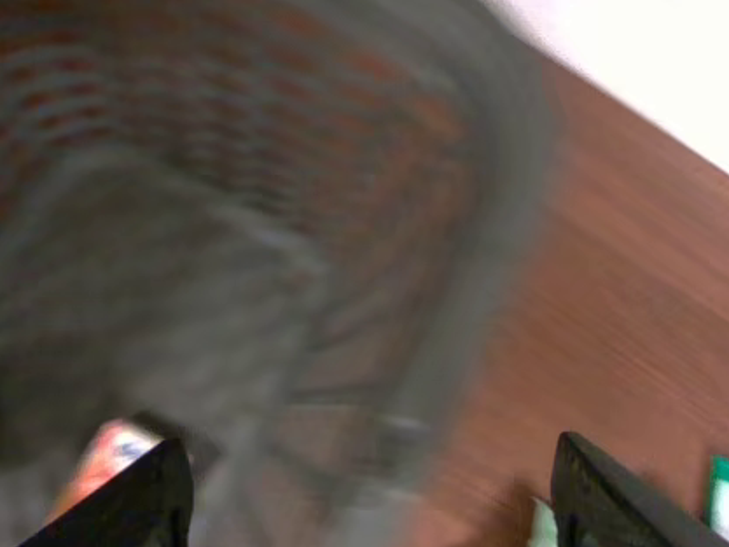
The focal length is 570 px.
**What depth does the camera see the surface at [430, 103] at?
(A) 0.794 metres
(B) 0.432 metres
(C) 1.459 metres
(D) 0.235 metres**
D

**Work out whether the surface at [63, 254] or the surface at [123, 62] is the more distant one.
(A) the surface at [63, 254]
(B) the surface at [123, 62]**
A

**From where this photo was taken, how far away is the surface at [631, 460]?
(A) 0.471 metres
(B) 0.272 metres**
A

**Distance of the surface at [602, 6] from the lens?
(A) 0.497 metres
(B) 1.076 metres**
A

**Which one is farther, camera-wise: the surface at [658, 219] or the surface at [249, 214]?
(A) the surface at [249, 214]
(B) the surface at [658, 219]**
B

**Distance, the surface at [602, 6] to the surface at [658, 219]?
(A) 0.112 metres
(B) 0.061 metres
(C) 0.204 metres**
C

